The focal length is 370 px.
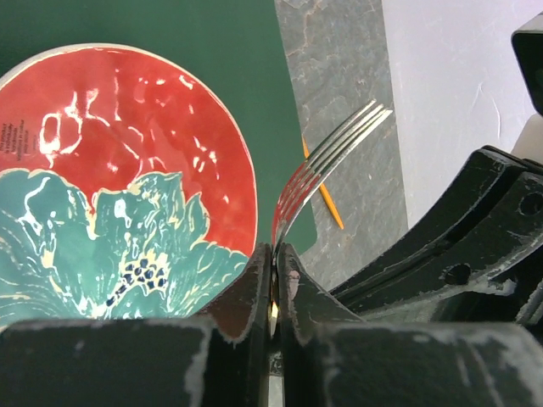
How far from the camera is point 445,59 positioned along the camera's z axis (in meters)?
0.628

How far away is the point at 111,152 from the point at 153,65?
65mm

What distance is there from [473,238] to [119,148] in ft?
0.706

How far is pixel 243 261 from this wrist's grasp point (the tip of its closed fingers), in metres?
0.177

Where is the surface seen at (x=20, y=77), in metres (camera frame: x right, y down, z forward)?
(-0.128, -0.064, 0.189)

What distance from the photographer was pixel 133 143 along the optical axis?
25.4 cm

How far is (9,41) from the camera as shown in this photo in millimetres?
209

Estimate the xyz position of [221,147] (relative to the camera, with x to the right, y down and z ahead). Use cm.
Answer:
(-4.1, -4.6, 30.7)

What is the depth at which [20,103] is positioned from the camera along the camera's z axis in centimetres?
19.3

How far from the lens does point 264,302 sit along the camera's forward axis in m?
0.089

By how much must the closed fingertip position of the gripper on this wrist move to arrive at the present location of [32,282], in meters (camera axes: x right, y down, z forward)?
(-0.133, 0.025, 0.055)

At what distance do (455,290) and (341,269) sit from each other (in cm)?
40.0

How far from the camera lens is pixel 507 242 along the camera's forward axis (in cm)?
11.8

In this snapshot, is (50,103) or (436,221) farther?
(50,103)

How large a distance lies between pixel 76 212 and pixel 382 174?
51.2 cm

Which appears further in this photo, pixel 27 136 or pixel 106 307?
pixel 106 307

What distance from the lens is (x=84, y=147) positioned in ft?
0.748

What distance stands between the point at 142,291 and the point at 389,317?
0.186 metres

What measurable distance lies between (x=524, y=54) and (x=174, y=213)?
0.765ft

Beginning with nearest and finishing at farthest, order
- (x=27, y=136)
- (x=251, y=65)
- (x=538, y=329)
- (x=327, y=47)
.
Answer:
(x=538, y=329) < (x=27, y=136) < (x=251, y=65) < (x=327, y=47)

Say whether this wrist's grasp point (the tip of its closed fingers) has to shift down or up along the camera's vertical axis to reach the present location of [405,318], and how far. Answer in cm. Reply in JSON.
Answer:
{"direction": "down", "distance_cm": 2.5}

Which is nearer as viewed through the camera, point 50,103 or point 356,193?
point 50,103

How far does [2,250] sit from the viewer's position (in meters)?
0.191

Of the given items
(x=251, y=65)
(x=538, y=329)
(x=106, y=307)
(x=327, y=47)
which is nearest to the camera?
(x=538, y=329)

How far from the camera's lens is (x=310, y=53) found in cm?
45.2

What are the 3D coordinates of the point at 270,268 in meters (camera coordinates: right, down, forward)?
(0.000, 0.020, 0.115)

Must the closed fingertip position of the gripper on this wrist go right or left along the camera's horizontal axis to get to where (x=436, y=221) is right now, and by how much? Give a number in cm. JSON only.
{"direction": "right", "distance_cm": 6.5}
